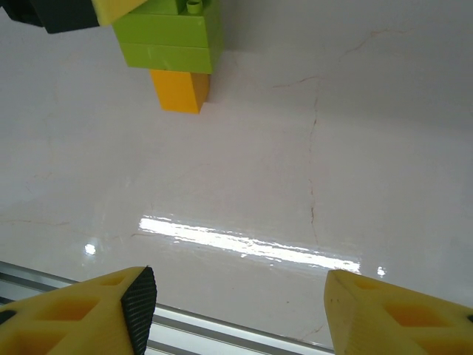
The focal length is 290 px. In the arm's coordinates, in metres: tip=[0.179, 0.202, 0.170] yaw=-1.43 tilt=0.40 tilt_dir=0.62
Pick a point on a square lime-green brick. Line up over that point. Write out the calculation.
Square lime-green brick: pixel (182, 29)
Where the gripper would land: (274, 195)
Offset right in the image: about -0.051 m
Offset up in the image: about 0.112 m
Image right, in the arm's axes = (cos(yaw), sin(yaw)) = (cos(-1.43), sin(-1.43)) = (0.140, -0.990)
Image up, in the arm's axes = (-sin(yaw), cos(yaw)) = (0.990, 0.140)
Move = offset right * image right + offset up * image up = -0.051 * (0.140, -0.990) + 0.112 * (0.990, 0.140) = (0.104, 0.066) m
Goal = tip + move = (0.179, 0.202) + (0.104, 0.066) = (0.283, 0.268) m
Distance to move = sqrt(0.104^2 + 0.066^2) = 0.123 m
Lined up already (within 0.02 m)? 0.123 >= 0.02, so no
